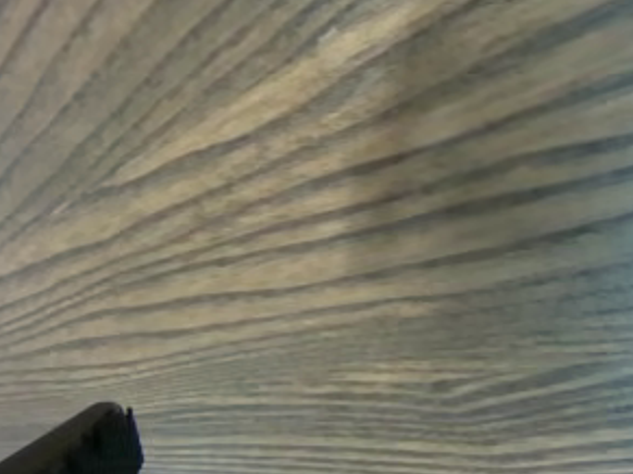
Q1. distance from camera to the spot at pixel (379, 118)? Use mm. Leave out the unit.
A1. 118

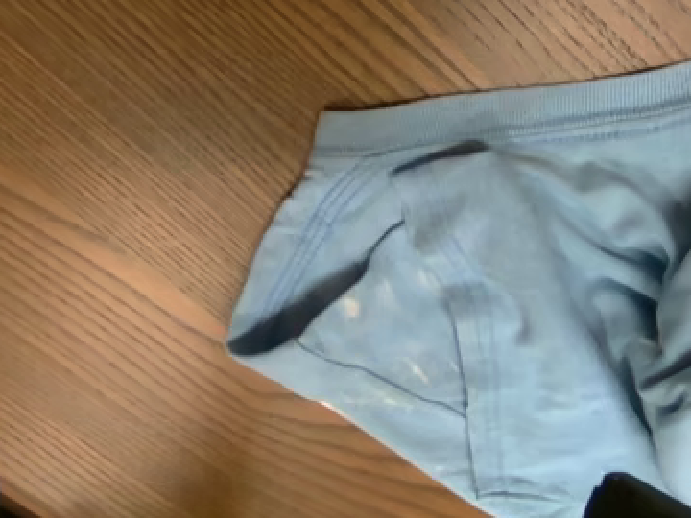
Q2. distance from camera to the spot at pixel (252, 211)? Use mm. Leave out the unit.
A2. 272

